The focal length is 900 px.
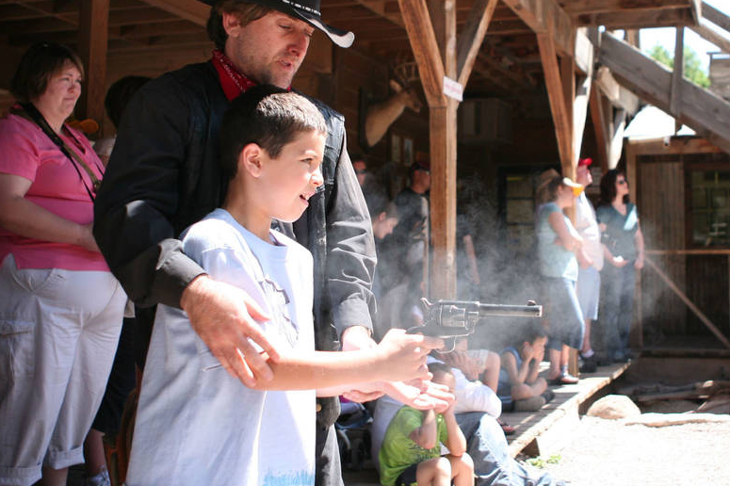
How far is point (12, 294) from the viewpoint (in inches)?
117

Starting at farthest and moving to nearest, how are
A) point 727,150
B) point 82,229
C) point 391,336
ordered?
point 727,150 → point 82,229 → point 391,336

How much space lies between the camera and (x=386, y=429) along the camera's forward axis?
14.3 ft

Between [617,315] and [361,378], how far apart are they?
8418mm

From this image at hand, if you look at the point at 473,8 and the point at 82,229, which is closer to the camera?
the point at 82,229

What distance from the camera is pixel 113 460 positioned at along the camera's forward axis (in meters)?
1.82

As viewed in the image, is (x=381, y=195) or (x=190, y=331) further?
(x=381, y=195)

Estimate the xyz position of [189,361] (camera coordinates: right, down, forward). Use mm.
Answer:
(-307, 207, 1582)

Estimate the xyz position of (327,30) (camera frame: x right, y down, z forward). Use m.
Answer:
(-0.08, -0.47, 1.99)

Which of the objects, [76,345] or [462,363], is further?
[462,363]

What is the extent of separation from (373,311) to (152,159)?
749mm

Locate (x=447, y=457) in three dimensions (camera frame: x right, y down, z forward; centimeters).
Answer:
(39, 101, 423)

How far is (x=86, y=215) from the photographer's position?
3188 mm

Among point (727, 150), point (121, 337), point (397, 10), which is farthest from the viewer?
point (727, 150)

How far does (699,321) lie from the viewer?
12.6 m

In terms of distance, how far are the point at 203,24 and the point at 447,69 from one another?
2.32 metres

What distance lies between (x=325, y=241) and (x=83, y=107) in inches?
115

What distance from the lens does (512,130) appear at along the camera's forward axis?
40.9ft

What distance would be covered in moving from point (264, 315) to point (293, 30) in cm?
72

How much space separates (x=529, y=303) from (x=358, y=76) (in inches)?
275

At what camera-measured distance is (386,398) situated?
14.2ft

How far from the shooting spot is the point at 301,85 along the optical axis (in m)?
7.81

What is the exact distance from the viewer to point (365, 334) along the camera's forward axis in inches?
74.3
